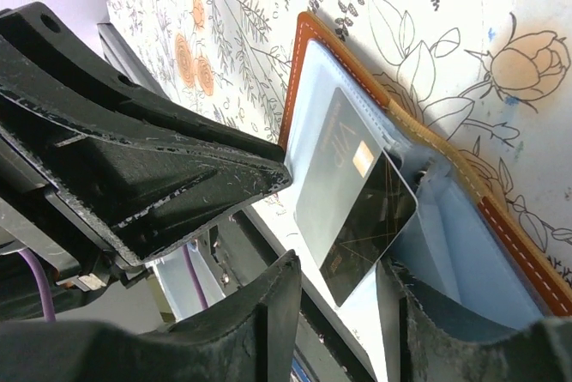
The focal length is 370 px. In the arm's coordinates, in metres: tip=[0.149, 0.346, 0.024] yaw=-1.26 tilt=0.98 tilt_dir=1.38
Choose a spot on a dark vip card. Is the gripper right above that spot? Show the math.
Dark vip card: at (383, 208)
Going straight down, the gripper lands at: (347, 251)
Error right in the image ≈ 0.021 m
Error up in the image ≈ 0.028 m
Image right, in the arm's axes = (cos(yaw), sin(yaw)) = (cos(-1.26), sin(-1.26)) = (0.306, -0.952)
Image up, in the arm's axes = (-sin(yaw), cos(yaw)) = (0.952, 0.306)
Move = error right × image right + error up × image up = 0.021 × (0.306, -0.952) + 0.028 × (0.952, 0.306) = (0.033, -0.011) m
New position = tip + move = (0.149, 0.346) + (0.033, -0.011) = (0.182, 0.335) m
Distance to move = √(0.033² + (-0.011)²) = 0.035 m
Lined up (within 0.02 m)? 0.035 ≥ 0.02, so no
